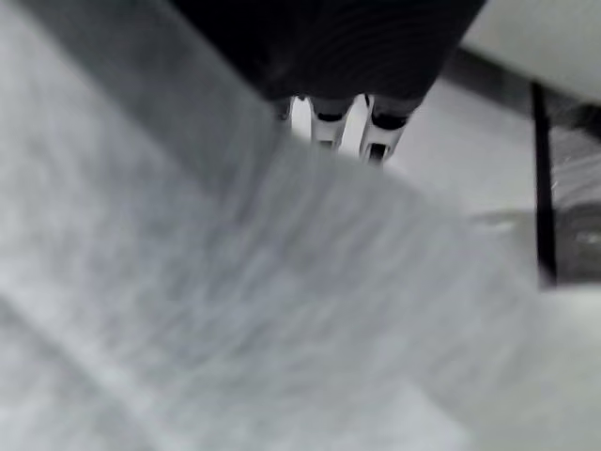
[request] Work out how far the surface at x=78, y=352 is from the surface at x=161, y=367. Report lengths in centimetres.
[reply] 2.0 centimetres
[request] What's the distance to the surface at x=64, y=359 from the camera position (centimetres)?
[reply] The surface at x=64, y=359 sits about 7.2 centimetres away.
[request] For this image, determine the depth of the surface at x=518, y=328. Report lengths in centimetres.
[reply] Roughly 8.0 centimetres from the viewpoint.
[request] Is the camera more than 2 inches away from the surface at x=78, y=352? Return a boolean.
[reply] true
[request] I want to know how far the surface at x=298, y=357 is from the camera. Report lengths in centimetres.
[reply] Somewhere near 7.6 centimetres.
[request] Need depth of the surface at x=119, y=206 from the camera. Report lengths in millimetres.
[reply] I'd estimate 69 millimetres.
